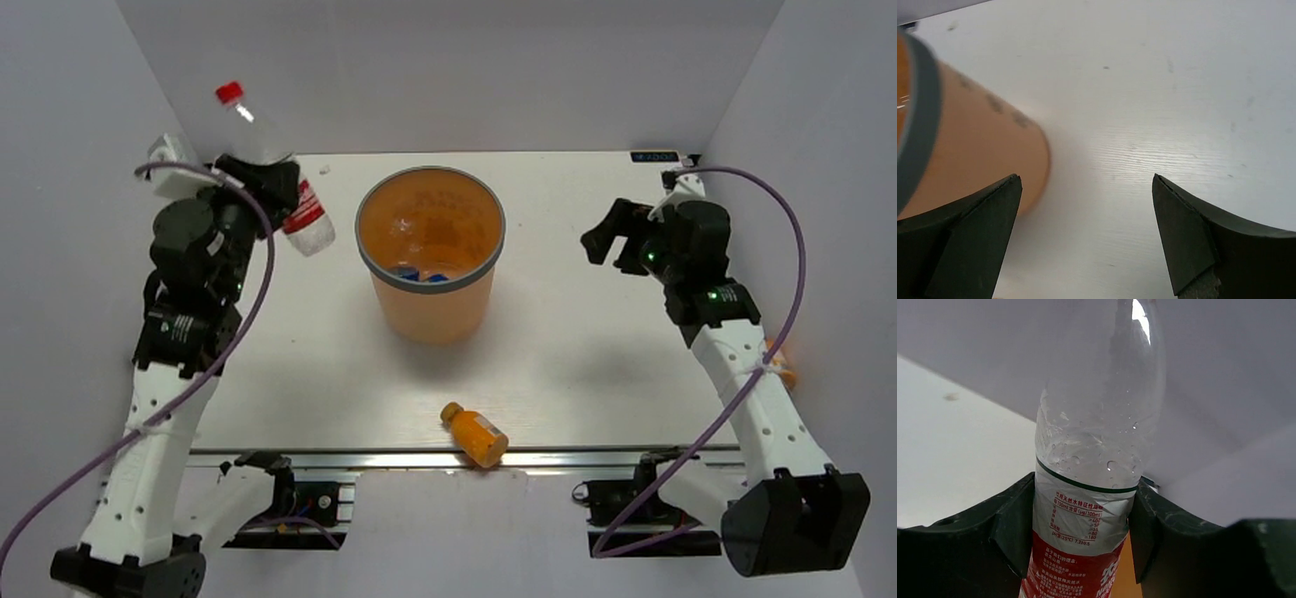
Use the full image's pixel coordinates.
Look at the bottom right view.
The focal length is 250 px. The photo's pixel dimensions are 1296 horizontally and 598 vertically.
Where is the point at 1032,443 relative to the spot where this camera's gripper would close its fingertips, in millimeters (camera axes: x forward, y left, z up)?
(546, 163, 39)

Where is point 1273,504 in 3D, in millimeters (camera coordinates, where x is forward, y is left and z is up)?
(765, -574, -169)

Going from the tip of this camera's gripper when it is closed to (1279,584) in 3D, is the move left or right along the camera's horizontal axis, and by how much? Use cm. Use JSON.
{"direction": "right", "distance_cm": 2.9}

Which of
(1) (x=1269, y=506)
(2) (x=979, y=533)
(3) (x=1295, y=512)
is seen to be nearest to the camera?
(2) (x=979, y=533)

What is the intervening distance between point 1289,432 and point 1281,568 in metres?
1.009

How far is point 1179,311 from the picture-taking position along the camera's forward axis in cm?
51.8

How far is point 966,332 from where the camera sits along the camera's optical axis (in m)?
0.530

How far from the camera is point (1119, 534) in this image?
0.382ft

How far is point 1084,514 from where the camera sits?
0.105 metres

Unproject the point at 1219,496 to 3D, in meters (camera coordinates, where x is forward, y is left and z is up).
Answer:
(0.903, -0.473, -0.171)

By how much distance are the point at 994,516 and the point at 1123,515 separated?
0.191 feet

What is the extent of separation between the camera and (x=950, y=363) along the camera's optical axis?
0.584 meters

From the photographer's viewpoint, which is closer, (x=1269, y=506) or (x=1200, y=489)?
(x=1269, y=506)

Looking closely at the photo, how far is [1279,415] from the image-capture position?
2.558 ft

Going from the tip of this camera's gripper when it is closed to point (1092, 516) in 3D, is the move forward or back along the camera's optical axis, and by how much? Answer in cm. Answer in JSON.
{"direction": "back", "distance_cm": 4.4}

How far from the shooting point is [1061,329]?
53.6cm

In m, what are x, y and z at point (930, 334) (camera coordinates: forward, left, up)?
(0.527, 0.350, 0.254)

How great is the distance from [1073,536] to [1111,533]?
18 millimetres

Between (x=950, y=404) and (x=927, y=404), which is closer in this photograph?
(x=927, y=404)

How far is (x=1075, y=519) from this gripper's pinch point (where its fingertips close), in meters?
0.046

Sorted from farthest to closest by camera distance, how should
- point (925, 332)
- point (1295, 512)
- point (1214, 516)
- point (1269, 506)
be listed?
1. point (1214, 516)
2. point (1269, 506)
3. point (1295, 512)
4. point (925, 332)

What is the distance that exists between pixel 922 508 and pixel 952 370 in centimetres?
34.4

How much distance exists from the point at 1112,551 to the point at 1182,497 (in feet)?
3.208

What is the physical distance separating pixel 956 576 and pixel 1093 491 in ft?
0.185

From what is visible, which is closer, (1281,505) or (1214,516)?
(1281,505)

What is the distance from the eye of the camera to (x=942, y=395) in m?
0.577

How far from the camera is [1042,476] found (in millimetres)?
111
